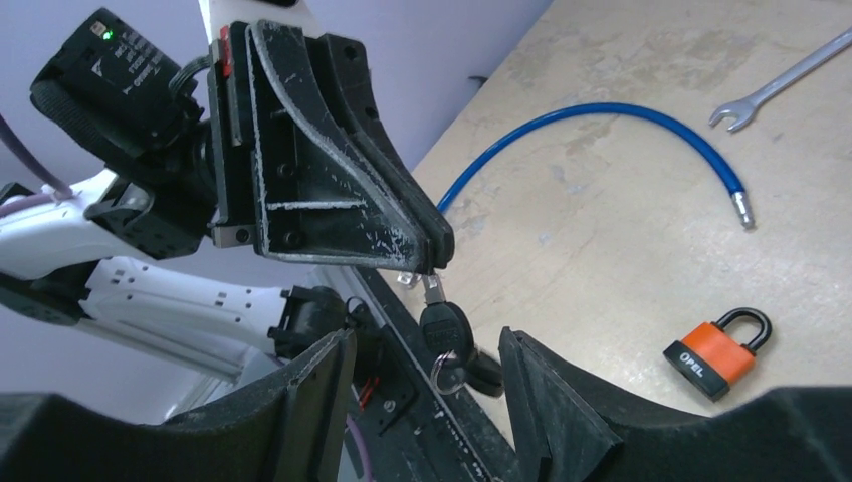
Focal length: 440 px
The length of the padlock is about 7.5 centimetres.
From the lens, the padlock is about 31.6 centimetres away.
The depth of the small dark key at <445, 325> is 15.1 centimetres.
